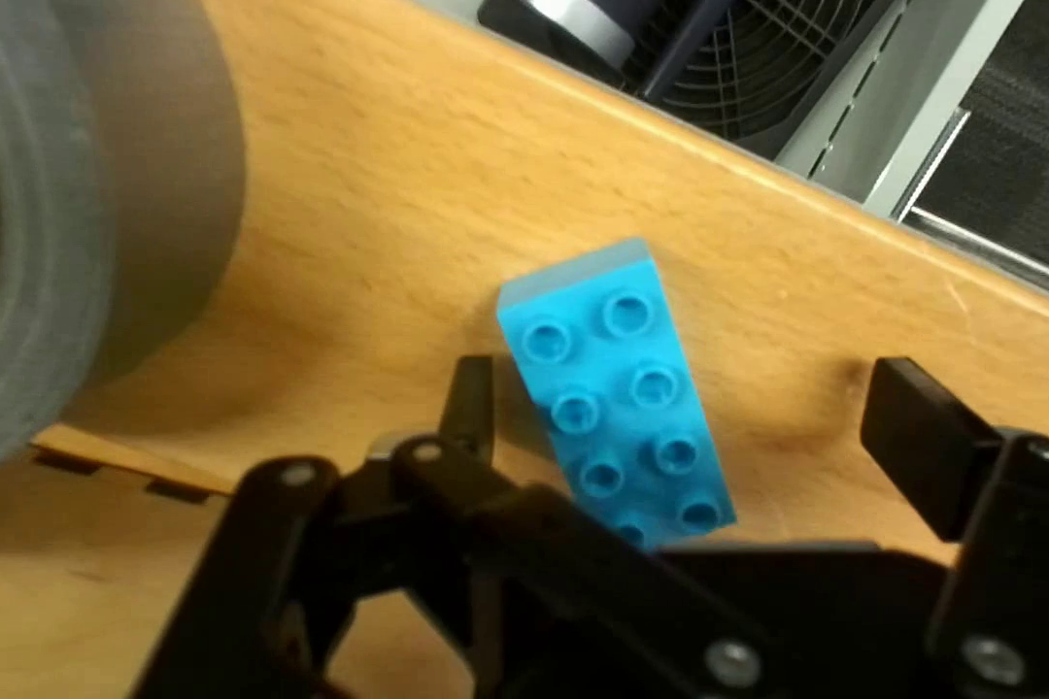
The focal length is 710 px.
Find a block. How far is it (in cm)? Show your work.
Location: (587, 326)
Edges: (545, 428), (691, 377)
Size in pixels = sqrt((691 - 545)**2 + (428 - 377)**2) = 155 px
Actual size ~ 3.5 cm
Distance from the camera = focal length * actual size / size in pixels = 710 * 3.5 / 155 = 16.0 cm
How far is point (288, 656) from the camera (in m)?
0.077
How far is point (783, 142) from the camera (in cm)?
30.1
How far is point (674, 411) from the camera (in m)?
0.161
